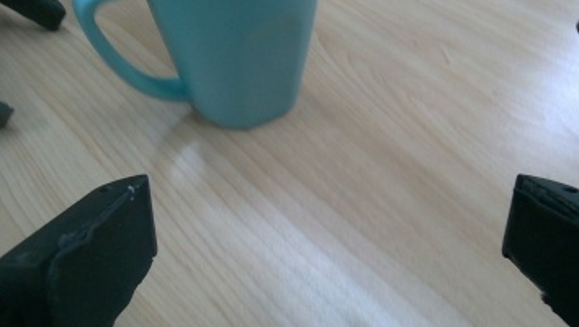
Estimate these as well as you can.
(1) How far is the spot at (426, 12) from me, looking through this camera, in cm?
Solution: About 30 centimetres from the camera.
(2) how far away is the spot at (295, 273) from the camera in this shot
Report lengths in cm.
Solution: Looks like 17 centimetres.
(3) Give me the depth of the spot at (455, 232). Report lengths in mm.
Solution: The camera is 188 millimetres from the spot at (455, 232).
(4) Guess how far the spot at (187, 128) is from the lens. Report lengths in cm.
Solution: Maybe 22 centimetres.
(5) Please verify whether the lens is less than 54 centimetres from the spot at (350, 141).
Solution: yes
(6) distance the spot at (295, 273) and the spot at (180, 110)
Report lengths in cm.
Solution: About 13 centimetres.
